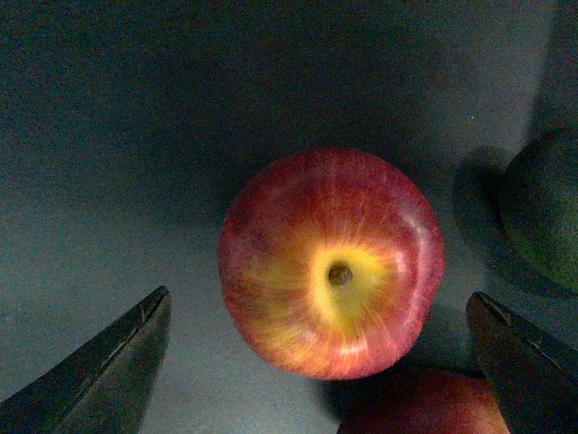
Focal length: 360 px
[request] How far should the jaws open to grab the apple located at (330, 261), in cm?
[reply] Looks like 6.8 cm.
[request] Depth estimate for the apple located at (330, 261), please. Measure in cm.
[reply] Estimated at 10.0 cm.
